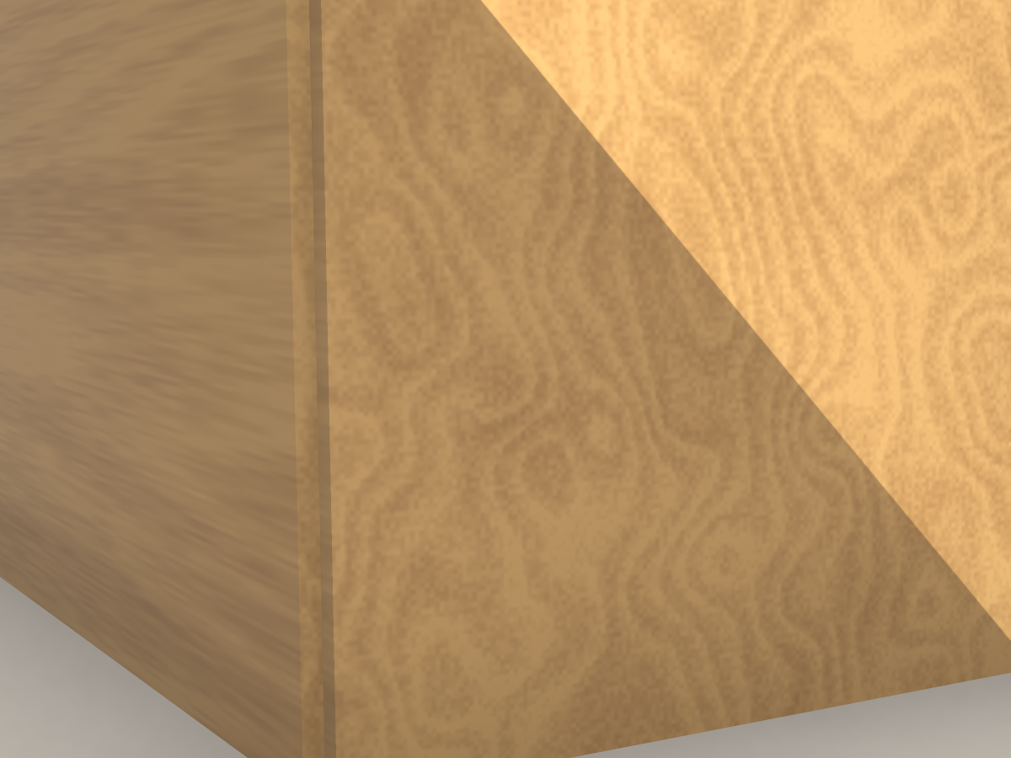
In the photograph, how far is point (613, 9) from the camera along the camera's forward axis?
0.270m

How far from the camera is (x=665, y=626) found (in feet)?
0.936

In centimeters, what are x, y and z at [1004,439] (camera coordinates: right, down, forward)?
(9.0, 1.1, 31.9)

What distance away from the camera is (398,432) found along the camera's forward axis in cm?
25.8

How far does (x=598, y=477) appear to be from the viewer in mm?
276

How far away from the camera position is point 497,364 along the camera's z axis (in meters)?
0.266

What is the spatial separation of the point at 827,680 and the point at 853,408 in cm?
4.7

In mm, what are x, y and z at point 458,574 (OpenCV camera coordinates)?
(-7, 29, 265)

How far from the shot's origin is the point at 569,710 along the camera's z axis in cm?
27.7

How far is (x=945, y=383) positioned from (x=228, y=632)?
13.0cm

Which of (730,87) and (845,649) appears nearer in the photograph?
(730,87)

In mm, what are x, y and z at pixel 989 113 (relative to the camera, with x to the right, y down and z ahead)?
(85, -46, 310)

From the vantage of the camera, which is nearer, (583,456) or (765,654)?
(583,456)

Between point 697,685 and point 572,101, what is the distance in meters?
0.097

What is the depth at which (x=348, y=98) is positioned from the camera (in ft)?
0.820

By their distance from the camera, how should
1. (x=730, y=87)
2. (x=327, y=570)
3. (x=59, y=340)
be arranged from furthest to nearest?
1. (x=59, y=340)
2. (x=730, y=87)
3. (x=327, y=570)

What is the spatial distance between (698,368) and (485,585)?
0.050 meters

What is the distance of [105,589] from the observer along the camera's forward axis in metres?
0.342

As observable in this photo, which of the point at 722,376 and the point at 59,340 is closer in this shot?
the point at 722,376

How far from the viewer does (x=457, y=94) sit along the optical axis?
258 mm

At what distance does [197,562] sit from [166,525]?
0.052ft

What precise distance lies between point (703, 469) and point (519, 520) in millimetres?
35

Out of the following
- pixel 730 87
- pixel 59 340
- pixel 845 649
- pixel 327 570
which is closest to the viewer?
pixel 327 570
